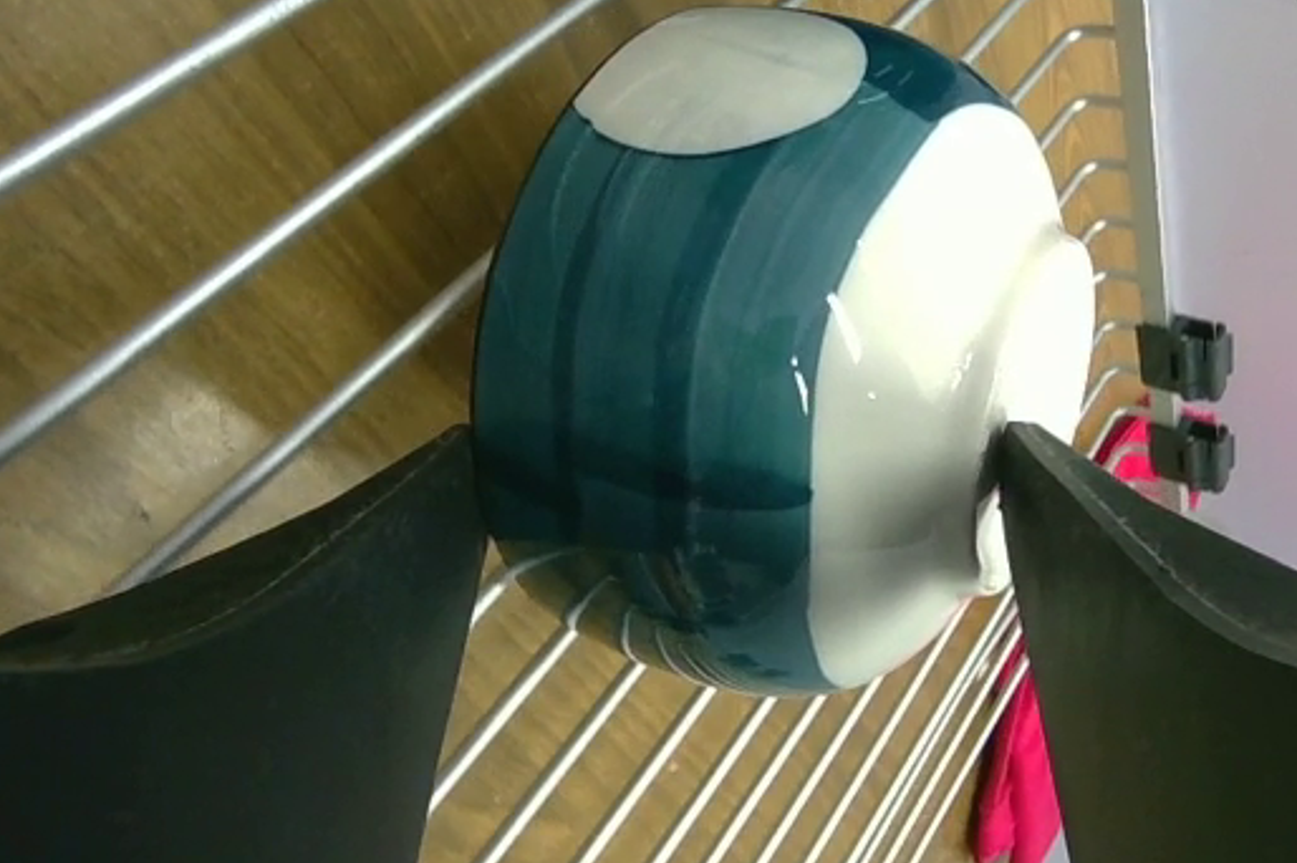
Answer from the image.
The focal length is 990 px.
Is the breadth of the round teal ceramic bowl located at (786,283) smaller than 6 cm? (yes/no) No.
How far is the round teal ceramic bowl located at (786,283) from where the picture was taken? I'd estimate 0.121 m.
